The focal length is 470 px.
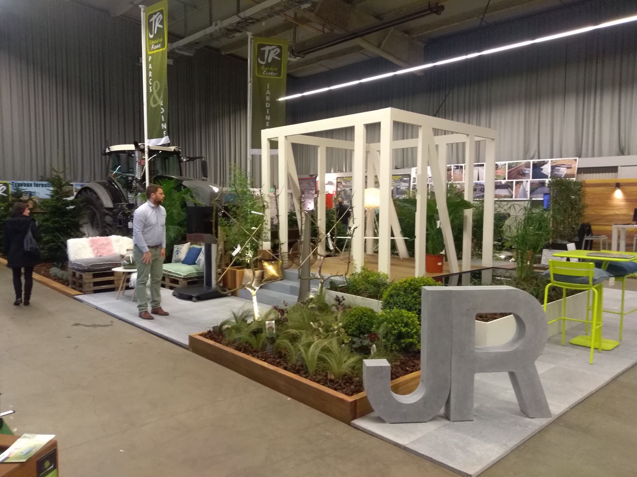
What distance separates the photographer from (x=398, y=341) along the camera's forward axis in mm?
3873

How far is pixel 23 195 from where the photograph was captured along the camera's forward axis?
11.2 meters

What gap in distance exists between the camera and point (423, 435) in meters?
2.83

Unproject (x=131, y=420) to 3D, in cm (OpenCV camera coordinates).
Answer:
(-122, 120, 305)

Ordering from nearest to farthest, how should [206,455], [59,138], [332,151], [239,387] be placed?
[206,455] → [239,387] → [59,138] → [332,151]

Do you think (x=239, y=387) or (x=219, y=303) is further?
(x=219, y=303)

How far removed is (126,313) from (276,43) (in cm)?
724

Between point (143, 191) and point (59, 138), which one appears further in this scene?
point (59, 138)

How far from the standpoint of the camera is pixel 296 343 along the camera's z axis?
149 inches

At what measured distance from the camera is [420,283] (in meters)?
4.50

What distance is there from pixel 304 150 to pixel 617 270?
1505 centimetres

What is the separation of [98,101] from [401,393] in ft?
45.4

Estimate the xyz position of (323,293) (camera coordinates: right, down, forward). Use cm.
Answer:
(6, 59, 499)

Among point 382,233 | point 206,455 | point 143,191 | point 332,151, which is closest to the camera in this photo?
point 206,455

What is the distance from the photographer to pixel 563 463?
256 centimetres

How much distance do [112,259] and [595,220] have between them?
35.6 feet

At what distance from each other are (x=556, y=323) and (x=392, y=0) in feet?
32.8

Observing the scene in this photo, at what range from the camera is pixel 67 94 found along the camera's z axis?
1337 cm

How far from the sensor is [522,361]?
10.1ft

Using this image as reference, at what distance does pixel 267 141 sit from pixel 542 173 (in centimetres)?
849

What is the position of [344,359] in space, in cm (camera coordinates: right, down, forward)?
(20, 91, 349)

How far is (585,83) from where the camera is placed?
11891 millimetres

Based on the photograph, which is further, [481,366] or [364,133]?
[364,133]
